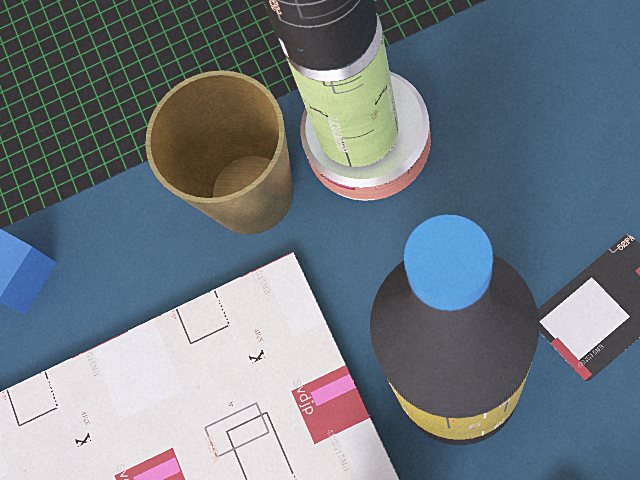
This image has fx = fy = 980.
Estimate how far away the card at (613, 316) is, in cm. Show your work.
True size ≈ 5.3 cm
Opposite edges: (578, 275), (634, 340)
Size in pixels = √((634 - 578)² + (340 - 275)²) = 86 px
Distance = focal length × true size / size in pixels = 980 × 5.3 / 86 = 60.4 cm
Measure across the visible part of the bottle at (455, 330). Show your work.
True size ≈ 7.5 cm
Opposite edges: (391, 384), (520, 276)
Size in pixels = √((520 - 391)² + (384 - 276)²) = 168 px
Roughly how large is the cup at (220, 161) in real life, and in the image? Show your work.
True size ≈ 8.2 cm
Opposite edges: (192, 205), (267, 89)
Size in pixels = √((267 - 192)² + (205 - 89)²) = 138 px
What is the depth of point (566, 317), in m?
0.621
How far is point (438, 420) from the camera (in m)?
0.487
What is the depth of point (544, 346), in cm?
61.9
